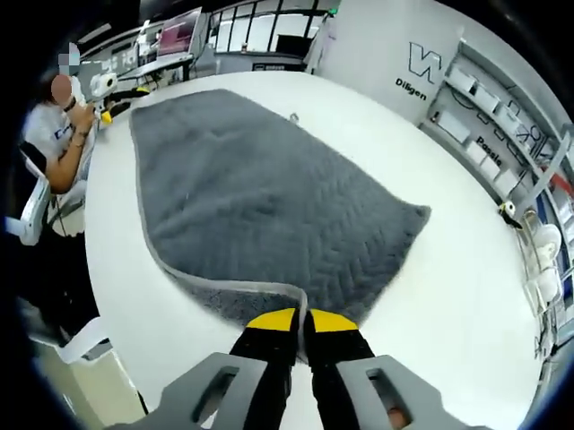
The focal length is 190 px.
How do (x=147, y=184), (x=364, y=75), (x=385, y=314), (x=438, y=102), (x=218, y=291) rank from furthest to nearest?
(x=364, y=75)
(x=438, y=102)
(x=147, y=184)
(x=385, y=314)
(x=218, y=291)

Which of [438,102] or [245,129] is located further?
[438,102]

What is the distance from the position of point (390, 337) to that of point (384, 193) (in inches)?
8.24

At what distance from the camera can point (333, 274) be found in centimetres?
18.6

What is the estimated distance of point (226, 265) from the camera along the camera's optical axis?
0.560ft

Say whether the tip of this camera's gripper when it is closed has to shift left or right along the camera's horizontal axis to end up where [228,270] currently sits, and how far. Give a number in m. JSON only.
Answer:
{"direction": "left", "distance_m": 0.077}

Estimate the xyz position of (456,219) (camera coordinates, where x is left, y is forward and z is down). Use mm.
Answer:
(-370, 326, -8)

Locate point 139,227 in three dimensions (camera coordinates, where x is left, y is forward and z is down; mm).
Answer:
(191, 171, 5)

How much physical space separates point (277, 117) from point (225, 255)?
33.0cm

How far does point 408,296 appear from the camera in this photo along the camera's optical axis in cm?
19.4

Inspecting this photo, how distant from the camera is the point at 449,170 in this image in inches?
20.11

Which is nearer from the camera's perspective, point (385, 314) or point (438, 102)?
point (385, 314)

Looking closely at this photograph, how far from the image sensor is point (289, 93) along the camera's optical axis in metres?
0.546

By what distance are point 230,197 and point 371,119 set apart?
0.585 meters

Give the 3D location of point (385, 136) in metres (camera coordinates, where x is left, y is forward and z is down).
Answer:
(-0.261, 0.480, -0.259)

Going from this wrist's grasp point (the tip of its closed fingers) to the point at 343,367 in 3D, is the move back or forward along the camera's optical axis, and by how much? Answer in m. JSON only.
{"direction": "back", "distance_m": 0.070}

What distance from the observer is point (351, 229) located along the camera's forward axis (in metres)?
0.224

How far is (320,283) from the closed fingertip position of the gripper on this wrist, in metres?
0.052

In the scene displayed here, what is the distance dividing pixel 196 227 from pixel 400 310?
247 mm

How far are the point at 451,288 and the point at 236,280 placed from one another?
1.005 feet

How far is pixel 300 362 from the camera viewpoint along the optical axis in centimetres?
13.2

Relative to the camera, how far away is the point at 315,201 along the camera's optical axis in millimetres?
241

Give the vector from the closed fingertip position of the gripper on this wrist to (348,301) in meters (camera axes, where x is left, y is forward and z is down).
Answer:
(-0.039, 0.045, 0.022)

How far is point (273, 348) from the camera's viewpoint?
0.069m

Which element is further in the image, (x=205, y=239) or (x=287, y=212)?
(x=287, y=212)

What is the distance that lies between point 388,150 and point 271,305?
447 millimetres

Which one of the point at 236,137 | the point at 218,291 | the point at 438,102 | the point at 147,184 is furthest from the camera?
the point at 438,102
